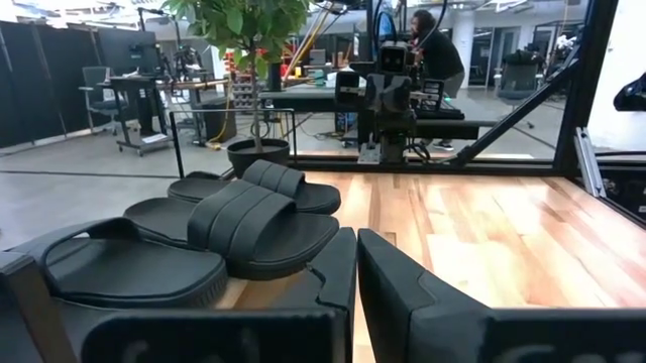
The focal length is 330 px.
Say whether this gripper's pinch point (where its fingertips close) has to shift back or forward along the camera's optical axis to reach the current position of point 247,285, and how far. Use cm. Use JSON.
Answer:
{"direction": "forward", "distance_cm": 24.2}

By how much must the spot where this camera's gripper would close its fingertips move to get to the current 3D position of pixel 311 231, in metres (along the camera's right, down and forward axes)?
(-0.028, 0.038, 0.290)

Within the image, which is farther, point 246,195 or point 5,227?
point 5,227

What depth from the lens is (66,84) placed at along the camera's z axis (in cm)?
395.3

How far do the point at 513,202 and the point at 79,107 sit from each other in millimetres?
5042

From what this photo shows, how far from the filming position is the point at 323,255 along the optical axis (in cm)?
8.3

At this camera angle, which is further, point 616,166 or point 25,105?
point 25,105

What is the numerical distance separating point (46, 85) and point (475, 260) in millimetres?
5011

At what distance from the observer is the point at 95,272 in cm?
33.0

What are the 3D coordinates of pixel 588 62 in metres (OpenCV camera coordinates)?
(0.515, -0.240, 0.634)

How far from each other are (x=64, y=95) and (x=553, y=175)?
5.04 metres

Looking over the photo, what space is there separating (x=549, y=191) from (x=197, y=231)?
2.095 feet

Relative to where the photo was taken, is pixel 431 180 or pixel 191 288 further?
pixel 431 180

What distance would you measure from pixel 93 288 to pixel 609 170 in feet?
2.98

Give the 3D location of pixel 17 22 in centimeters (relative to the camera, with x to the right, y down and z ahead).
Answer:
(-331.4, -174.2, 349.5)

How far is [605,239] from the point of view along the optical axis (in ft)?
1.54

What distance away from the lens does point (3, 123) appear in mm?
3599

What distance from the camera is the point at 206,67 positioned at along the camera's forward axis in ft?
12.33

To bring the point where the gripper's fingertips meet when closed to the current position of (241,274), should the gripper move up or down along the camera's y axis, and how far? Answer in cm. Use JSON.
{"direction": "down", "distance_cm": 8.0}

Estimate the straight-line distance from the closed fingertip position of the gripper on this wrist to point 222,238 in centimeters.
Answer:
27.8

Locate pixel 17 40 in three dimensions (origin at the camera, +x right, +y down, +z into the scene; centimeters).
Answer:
(-335.3, -156.5, 353.2)

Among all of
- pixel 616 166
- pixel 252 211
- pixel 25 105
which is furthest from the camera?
pixel 25 105

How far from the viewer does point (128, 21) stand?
4.00 meters

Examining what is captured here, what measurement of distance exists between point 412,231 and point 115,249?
0.41m

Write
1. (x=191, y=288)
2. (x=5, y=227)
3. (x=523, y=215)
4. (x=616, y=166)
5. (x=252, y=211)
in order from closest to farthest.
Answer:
(x=191, y=288) → (x=252, y=211) → (x=523, y=215) → (x=616, y=166) → (x=5, y=227)

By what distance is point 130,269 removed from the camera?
0.33 meters

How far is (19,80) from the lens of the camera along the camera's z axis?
3613mm
